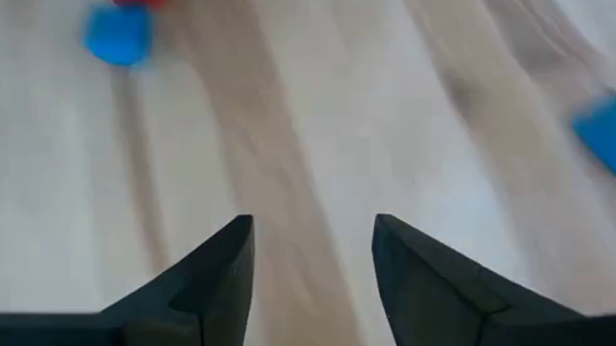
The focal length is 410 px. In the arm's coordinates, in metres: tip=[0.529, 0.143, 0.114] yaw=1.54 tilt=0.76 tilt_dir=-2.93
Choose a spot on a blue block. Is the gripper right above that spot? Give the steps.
Blue block: at (118, 36)
Where the gripper would land: (345, 277)
Gap right in the picture ≈ -0.131 m
Gap up in the picture ≈ 0.146 m
Picture right, in the arm's axes = (cos(yaw), sin(yaw)) = (cos(1.54), sin(1.54)) = (0.031, 1.000)
Picture up, in the arm's axes = (-sin(yaw), cos(yaw)) = (-1.000, 0.031)
Move = gap right * picture right + gap up * picture up = -0.131 * (0.031, 1.000) + 0.146 * (-1.000, 0.031) = (-0.150, -0.126) m
New position = tip + move = (0.529, 0.143) + (-0.150, -0.126) = (0.379, 0.017) m
Distance to move = sqrt((-0.150)^2 + (-0.126)^2) = 0.196 m
Lined up (within 0.02 m)? 0.196 >= 0.02, so no
